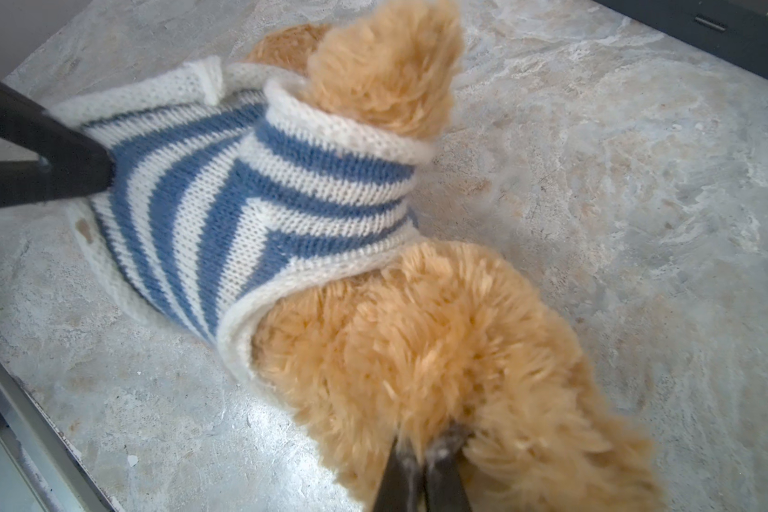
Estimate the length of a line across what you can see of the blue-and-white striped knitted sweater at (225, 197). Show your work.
Physical size: about 11.5 cm
Edge pixels: (64, 103), (355, 274)
Size in pixels = sqrt((355 - 64)^2 + (274 - 103)^2) = 338 px
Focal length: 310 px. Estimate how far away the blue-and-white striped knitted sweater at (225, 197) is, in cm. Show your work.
Depth = focal length * physical size / size in pixels = 310 * 11.5 / 338 = 10.5 cm
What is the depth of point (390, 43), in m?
0.083
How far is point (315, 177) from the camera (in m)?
0.089
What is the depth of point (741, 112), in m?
0.247
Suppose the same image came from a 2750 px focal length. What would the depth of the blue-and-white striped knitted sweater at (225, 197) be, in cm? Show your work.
Depth = focal length * physical size / size in pixels = 2750 * 11.5 / 338 = 93.6 cm
